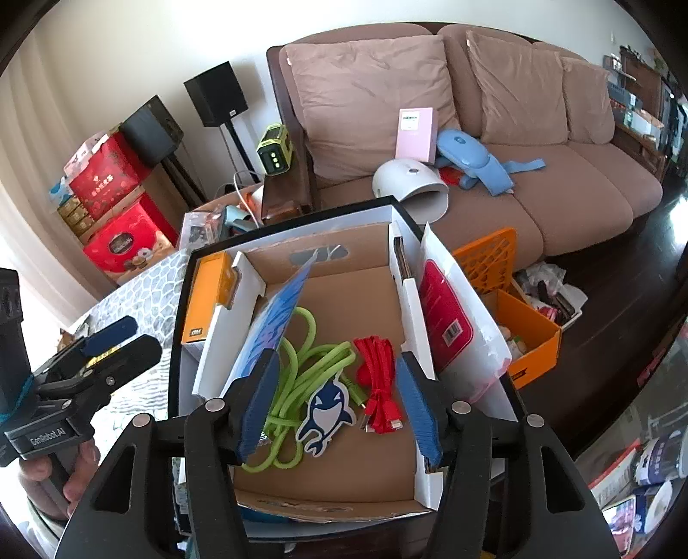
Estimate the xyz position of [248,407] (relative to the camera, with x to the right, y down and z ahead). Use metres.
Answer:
(-0.028, 0.039, 0.076)

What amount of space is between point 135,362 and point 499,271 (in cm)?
68.0

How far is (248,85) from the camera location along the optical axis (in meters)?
0.800

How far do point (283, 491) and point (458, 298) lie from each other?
0.223m

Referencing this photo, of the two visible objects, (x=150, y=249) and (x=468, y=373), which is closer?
(x=468, y=373)

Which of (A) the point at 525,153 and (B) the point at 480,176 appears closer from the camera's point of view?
(B) the point at 480,176

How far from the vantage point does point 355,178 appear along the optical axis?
29.92 inches

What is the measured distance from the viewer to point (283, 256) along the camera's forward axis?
0.295 metres

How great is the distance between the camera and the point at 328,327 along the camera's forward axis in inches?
10.54

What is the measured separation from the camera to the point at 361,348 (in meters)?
0.211

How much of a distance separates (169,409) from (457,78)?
45.59 inches

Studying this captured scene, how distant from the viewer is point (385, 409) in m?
0.176

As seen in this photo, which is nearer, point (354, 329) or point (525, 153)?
point (354, 329)

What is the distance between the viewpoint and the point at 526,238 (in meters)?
0.553

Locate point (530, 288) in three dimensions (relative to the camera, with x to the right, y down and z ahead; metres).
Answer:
(0.652, 0.007, 0.723)

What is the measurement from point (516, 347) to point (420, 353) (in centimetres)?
41.4

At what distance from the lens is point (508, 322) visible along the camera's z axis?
1.828ft

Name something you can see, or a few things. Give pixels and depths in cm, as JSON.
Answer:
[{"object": "large black-rimmed box", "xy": [330, 294], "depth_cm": 29.3}]
